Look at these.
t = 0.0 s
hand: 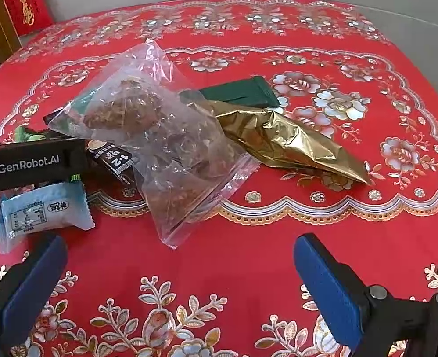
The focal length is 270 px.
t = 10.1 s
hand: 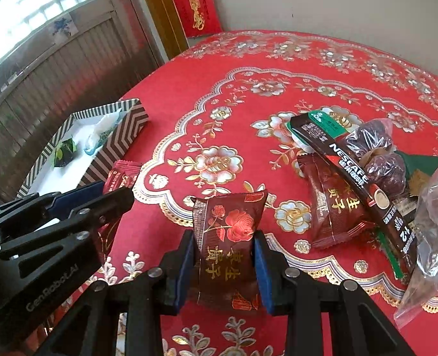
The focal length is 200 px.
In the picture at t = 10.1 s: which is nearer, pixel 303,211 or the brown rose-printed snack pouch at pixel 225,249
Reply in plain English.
The brown rose-printed snack pouch at pixel 225,249.
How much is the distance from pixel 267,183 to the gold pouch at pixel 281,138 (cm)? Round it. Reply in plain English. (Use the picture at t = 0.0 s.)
Roughly 4 cm.
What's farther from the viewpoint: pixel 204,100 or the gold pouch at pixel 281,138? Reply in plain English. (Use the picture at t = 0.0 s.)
The gold pouch at pixel 281,138 is the more distant one.
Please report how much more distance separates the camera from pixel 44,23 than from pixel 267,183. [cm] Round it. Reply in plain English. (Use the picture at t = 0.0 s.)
Roughly 35 cm farther from the camera.
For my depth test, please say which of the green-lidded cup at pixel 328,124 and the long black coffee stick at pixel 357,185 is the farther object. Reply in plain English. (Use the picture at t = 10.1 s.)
the green-lidded cup
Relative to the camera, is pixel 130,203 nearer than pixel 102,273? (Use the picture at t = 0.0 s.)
No.
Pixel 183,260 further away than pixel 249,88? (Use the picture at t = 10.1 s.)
No.
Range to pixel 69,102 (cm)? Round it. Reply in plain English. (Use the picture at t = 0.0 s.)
About 29 cm from the camera.
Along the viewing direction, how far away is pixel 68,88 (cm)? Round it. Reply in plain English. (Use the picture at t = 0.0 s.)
Roughly 32 cm from the viewpoint.
